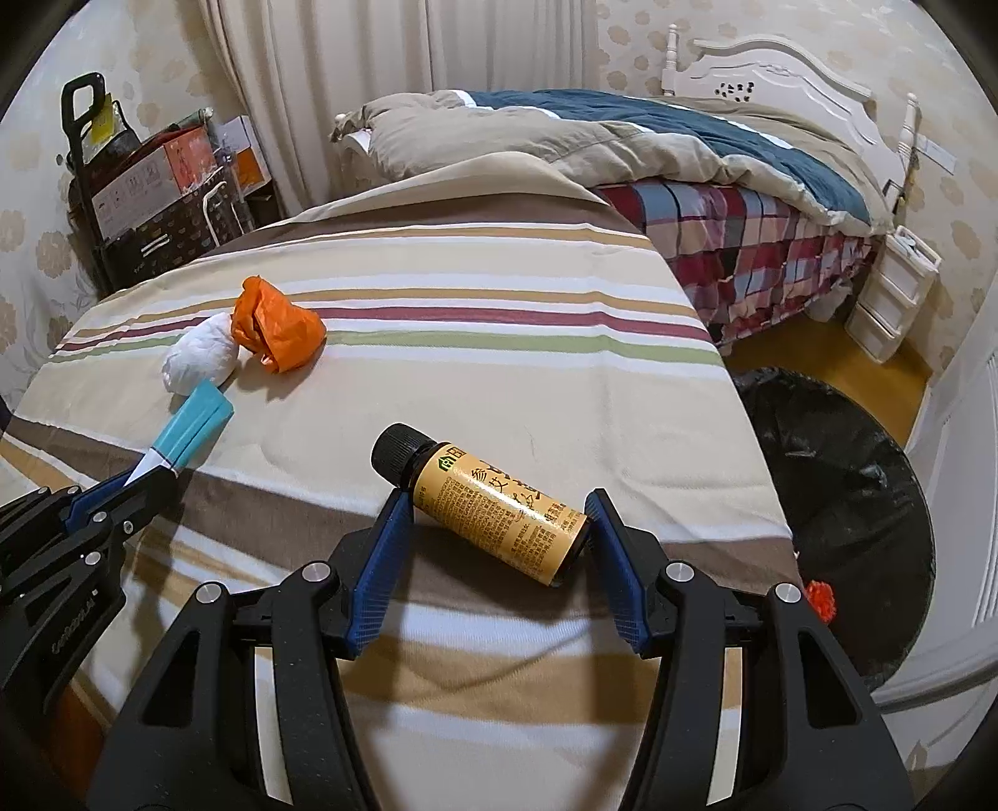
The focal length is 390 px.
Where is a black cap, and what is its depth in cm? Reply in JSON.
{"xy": [400, 443], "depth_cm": 11.8}
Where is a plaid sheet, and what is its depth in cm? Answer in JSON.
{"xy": [746, 257], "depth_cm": 58.5}
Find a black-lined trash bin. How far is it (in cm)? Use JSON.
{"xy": [819, 435], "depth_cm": 26.4}
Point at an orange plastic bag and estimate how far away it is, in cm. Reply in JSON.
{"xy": [272, 327], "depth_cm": 16.6}
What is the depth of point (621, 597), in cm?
8.0
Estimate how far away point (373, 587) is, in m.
0.078
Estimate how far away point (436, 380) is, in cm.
17.5
